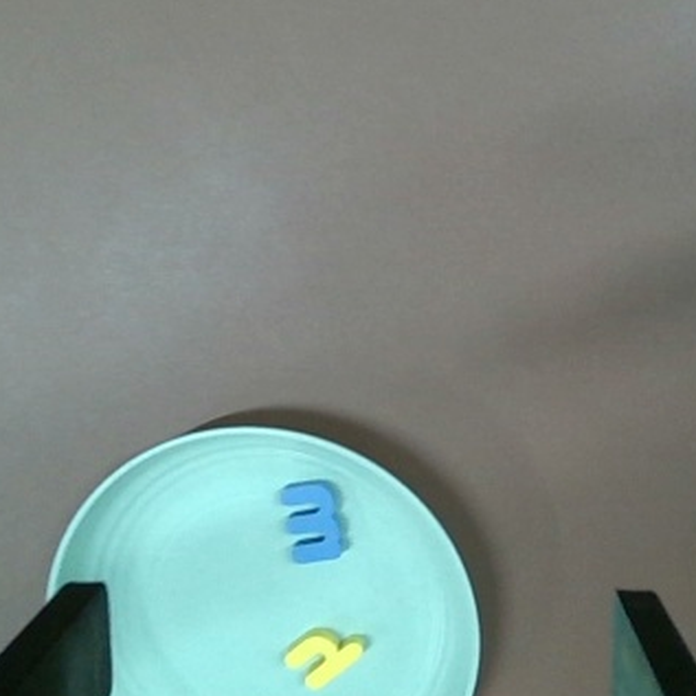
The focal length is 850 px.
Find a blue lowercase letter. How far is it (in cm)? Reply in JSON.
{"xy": [319, 521], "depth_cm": 39.2}
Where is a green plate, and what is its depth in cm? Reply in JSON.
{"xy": [126, 543], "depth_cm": 40.4}
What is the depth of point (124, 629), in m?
0.411
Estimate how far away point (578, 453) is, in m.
0.391
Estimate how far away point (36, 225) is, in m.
0.390
